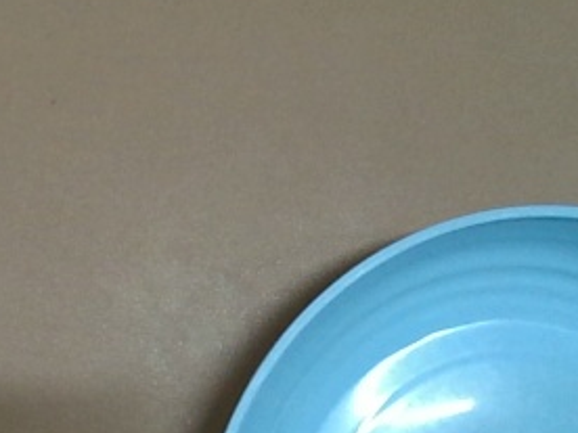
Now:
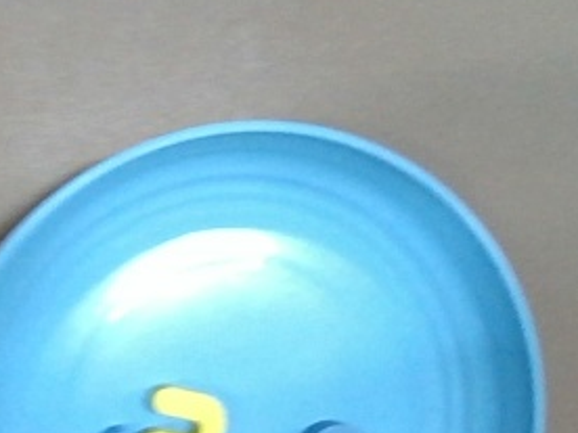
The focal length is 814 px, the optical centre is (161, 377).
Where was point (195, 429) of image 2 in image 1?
out of view
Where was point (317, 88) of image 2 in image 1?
out of view
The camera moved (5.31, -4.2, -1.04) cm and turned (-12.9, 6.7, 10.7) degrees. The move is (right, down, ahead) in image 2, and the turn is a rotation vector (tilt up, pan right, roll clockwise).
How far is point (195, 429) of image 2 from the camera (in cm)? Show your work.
In image 1: out of view, so can't triangulate
Estimated depth ≈ 25.4 cm
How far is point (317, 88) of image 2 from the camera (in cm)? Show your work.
In image 1: out of view, so can't triangulate
Estimated depth ≈ 25.3 cm
